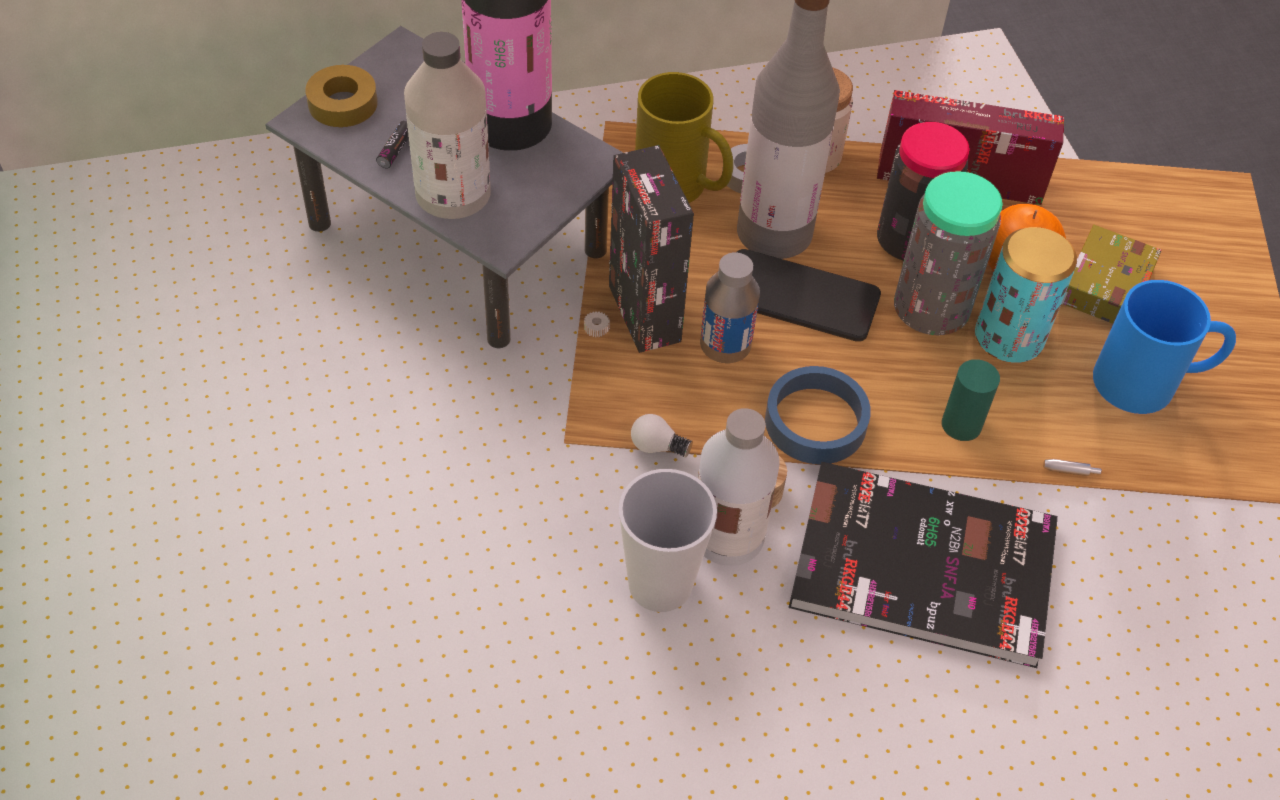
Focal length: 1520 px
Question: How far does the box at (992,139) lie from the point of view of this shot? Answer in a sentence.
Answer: The camera is separated from the box at (992,139) by 149 cm.

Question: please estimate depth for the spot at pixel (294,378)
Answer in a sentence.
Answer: The z-distance from the camera to the spot at pixel (294,378) is 138 cm.

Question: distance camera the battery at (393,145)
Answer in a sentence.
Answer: The battery at (393,145) appears at a camera distance of 137 cm.

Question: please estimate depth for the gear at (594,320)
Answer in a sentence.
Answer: By my estimate, the gear at (594,320) is 143 cm from the camera.

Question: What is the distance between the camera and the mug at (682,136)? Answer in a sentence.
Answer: The camera sees the mug at (682,136) at a depth of 145 cm.

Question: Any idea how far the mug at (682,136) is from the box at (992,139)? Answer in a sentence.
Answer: The Euclidean distance from the mug at (682,136) to the box at (992,139) measures 31 cm.

